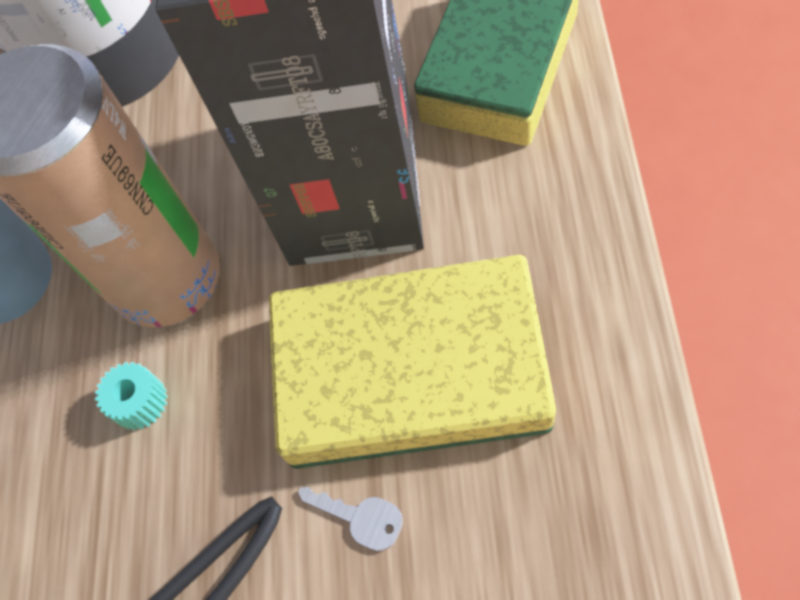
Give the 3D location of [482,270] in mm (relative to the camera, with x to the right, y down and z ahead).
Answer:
(34, -12, 358)

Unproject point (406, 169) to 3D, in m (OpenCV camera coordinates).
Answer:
(0.003, -0.050, 0.333)

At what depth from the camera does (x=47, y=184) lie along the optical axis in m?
0.28

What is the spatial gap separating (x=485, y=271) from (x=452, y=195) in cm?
6.0

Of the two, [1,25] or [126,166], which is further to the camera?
[1,25]

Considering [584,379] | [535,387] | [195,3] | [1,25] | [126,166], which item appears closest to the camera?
[195,3]

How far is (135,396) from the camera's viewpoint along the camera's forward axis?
362mm

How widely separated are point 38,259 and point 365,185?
165 millimetres

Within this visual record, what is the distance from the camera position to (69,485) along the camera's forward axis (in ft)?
1.20

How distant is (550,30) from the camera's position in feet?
1.31

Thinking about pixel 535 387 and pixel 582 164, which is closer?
pixel 535 387

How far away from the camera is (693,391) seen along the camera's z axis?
3.544 ft

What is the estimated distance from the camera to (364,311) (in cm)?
35.6

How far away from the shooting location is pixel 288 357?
352mm

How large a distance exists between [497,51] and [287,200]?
0.13 m

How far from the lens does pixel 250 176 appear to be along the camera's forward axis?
0.33 metres

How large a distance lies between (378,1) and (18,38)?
213 millimetres
